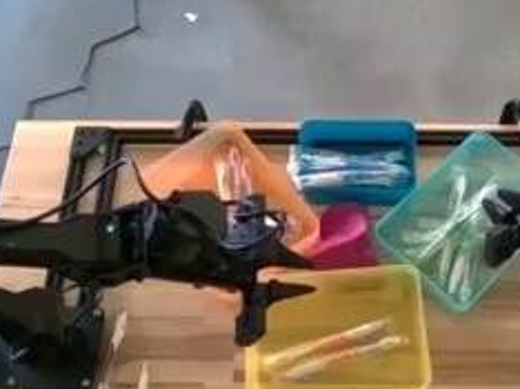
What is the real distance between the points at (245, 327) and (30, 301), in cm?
31.1
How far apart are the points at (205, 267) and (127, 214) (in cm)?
10.3
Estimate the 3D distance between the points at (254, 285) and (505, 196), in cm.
40.1
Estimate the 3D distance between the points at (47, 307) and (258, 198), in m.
0.317
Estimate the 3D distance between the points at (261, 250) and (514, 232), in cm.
34.2
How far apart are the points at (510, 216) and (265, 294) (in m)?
0.349
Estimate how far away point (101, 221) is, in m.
0.757
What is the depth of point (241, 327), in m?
0.811
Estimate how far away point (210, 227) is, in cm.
73.1
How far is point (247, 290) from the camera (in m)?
0.834
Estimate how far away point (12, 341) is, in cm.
89.6
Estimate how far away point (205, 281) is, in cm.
81.4
